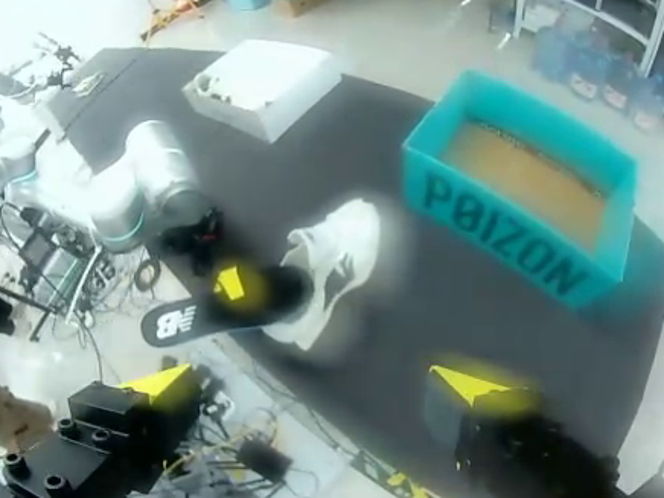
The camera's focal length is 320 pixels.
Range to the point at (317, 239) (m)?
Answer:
Approximately 0.467 meters.
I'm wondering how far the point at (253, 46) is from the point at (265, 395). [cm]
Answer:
Approximately 122.7 centimeters.
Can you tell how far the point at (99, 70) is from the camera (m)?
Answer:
Approximately 1.520 meters.
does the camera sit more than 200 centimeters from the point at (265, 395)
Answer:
Nope.
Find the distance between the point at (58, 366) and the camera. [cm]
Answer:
Approximately 147.8 centimeters.
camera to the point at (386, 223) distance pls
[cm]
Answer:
Approximately 60.3 centimeters.
